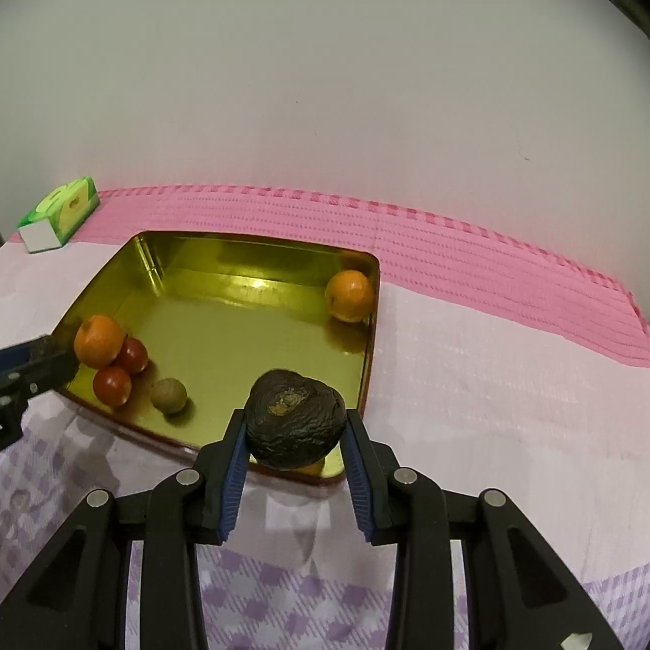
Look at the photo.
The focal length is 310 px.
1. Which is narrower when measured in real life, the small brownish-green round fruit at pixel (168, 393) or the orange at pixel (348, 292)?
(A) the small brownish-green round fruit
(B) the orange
(A) the small brownish-green round fruit
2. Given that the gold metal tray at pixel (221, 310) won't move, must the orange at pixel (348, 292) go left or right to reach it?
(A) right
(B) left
(B) left
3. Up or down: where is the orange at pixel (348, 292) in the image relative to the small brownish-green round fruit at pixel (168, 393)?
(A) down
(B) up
(B) up
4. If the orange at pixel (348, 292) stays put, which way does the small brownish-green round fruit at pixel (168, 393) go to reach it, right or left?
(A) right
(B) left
(A) right
